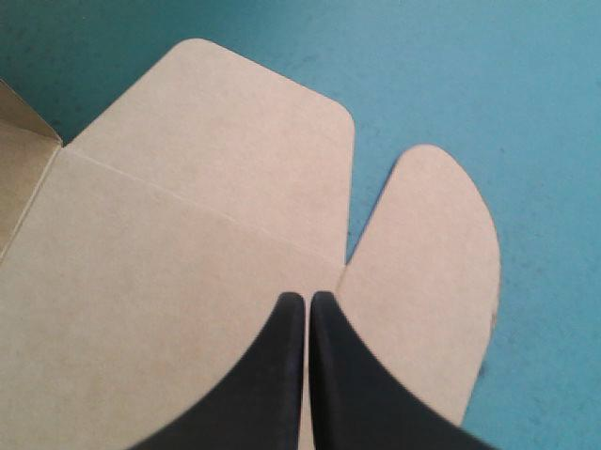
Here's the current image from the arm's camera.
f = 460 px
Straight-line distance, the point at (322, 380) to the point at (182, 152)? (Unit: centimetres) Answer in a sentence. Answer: A string stretched from the point at (322, 380) to the point at (182, 152) would measure 23.6 cm.
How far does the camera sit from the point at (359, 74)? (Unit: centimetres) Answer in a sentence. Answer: The point at (359, 74) is at a depth of 31.1 cm.
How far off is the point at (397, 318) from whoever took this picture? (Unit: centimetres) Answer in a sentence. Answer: As far as I can tell, the point at (397, 318) is 29.8 cm from the camera.
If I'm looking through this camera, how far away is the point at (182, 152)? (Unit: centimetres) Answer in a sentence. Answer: The image puts the point at (182, 152) at a depth of 29.4 cm.
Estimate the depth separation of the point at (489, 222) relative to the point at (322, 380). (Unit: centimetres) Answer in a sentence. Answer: The depth of the point at (489, 222) exceeds that of the point at (322, 380) by 22.7 cm.
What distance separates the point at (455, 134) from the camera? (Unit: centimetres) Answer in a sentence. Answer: The point at (455, 134) has a depth from the camera of 31.4 cm.
